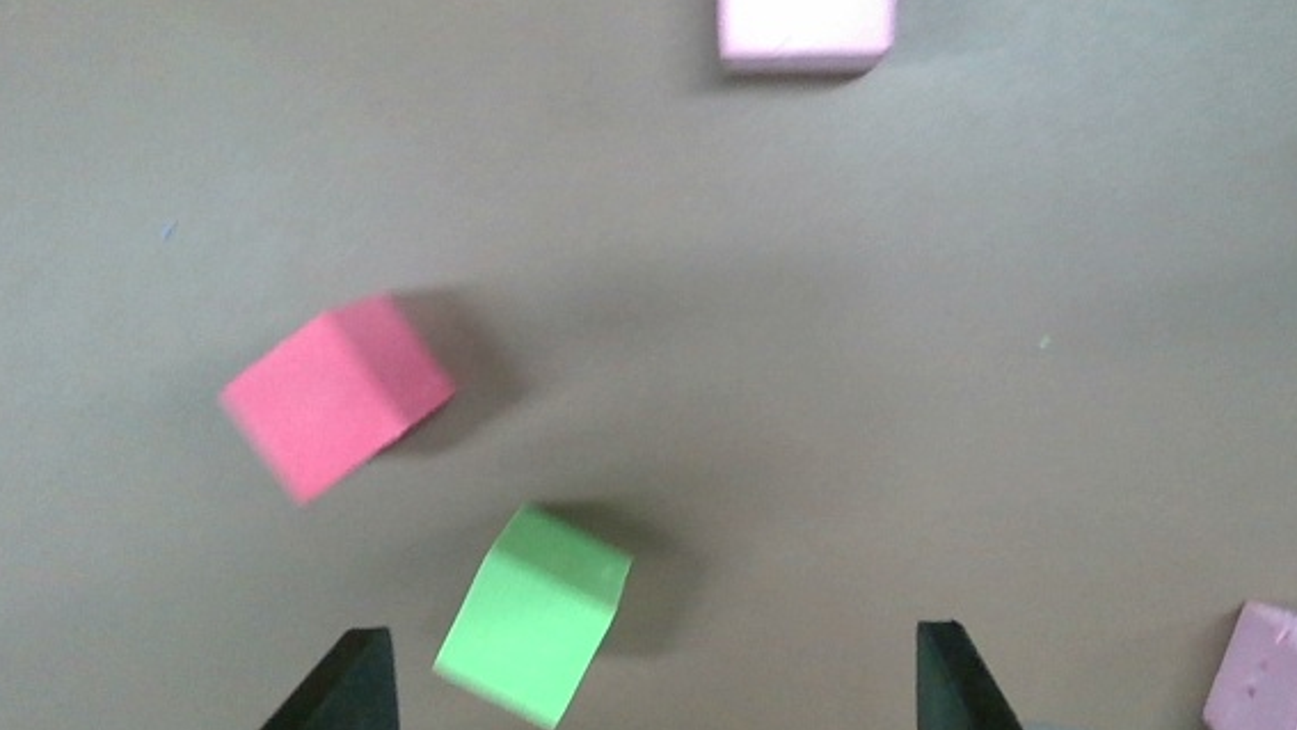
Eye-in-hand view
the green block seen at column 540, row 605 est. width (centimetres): 6.0
